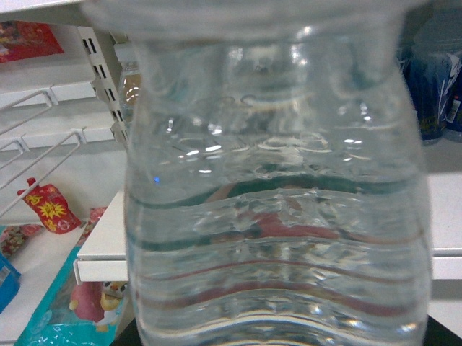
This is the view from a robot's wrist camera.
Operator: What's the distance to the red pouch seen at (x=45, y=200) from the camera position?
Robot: From the lens, the red pouch seen at (x=45, y=200) is about 0.722 metres away.
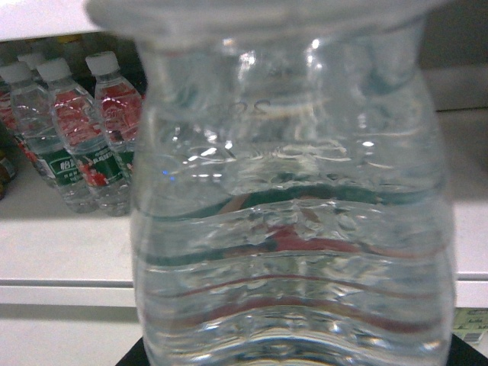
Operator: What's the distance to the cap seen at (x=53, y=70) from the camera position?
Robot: From the lens, the cap seen at (x=53, y=70) is about 0.348 metres away.
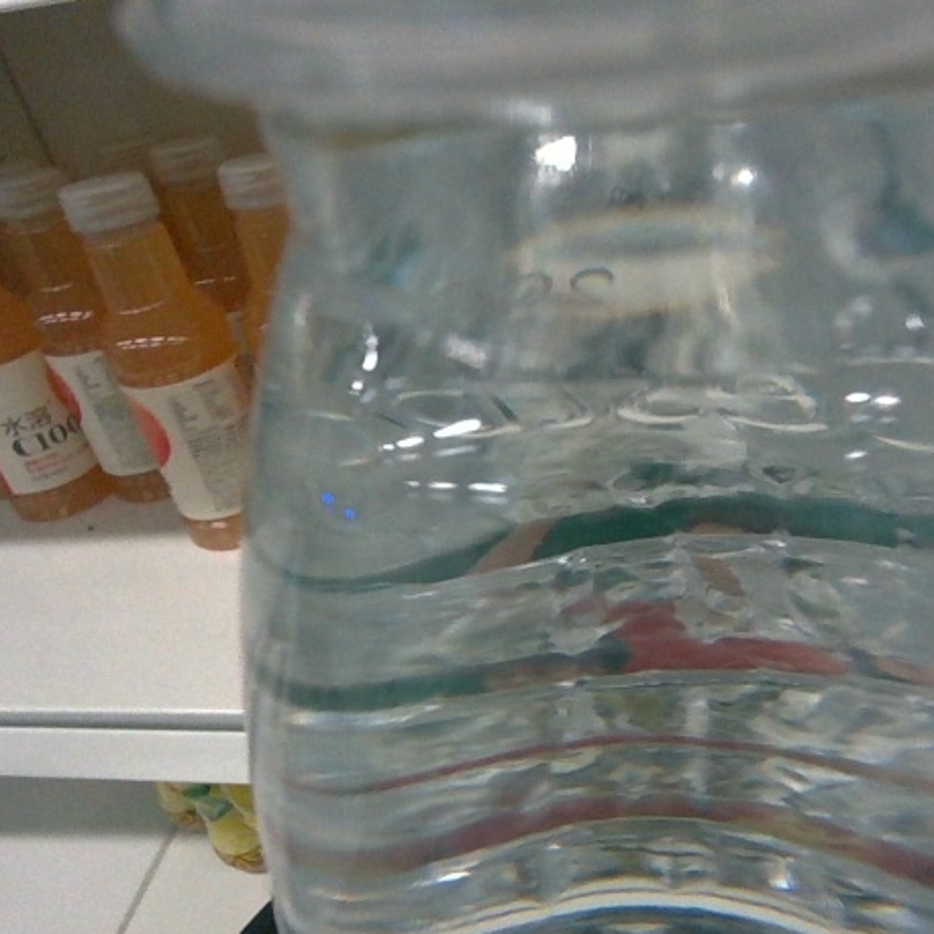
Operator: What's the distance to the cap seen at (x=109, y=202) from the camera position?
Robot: From the lens, the cap seen at (x=109, y=202) is about 0.371 metres away.
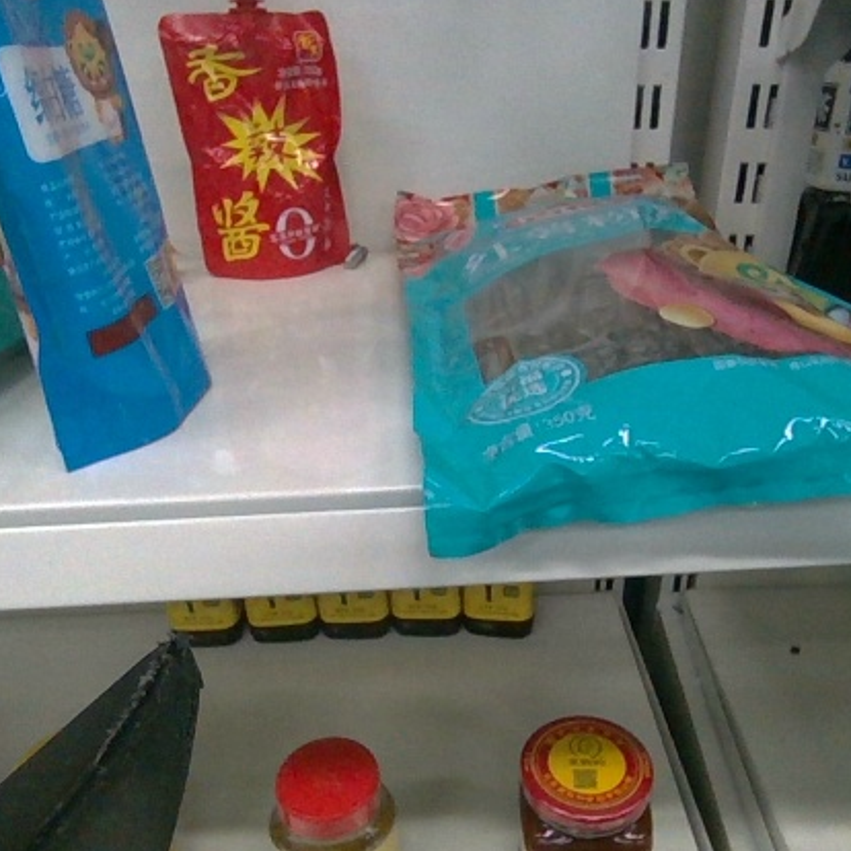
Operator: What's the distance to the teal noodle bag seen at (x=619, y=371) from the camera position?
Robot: From the lens, the teal noodle bag seen at (x=619, y=371) is about 0.280 metres away.
